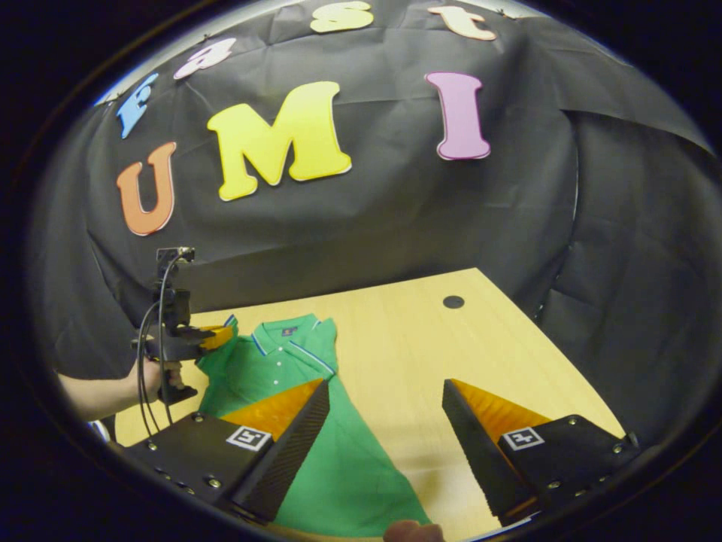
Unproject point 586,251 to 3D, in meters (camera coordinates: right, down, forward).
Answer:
(0.700, -0.078, 0.502)

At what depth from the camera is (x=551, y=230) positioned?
0.568 meters

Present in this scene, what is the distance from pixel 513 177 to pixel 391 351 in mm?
588

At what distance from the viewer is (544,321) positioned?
0.729 meters

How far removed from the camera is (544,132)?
0.422 metres

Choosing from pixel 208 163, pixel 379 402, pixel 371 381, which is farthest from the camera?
pixel 208 163

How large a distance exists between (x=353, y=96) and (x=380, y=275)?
549 mm

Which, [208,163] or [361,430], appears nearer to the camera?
[361,430]

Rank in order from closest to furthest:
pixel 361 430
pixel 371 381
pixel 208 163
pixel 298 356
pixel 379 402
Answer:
pixel 361 430 < pixel 379 402 < pixel 371 381 < pixel 298 356 < pixel 208 163

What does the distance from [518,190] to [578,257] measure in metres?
0.338

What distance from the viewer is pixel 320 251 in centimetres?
61.8

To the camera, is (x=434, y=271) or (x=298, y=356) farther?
(x=434, y=271)

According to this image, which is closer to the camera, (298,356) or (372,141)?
(298,356)

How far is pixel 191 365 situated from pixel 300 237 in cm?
47.3

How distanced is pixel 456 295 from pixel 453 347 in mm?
194

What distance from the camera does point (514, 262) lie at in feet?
2.091

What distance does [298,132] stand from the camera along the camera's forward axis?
476 millimetres

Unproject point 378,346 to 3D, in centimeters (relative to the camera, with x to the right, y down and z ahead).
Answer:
(3.3, 16.9, 45.3)

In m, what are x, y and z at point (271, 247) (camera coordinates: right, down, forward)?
(-0.239, -0.072, 0.604)

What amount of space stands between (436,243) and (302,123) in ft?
1.641

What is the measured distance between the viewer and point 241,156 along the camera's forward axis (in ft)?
1.613

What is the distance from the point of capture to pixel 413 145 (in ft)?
1.609

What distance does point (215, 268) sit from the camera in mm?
616
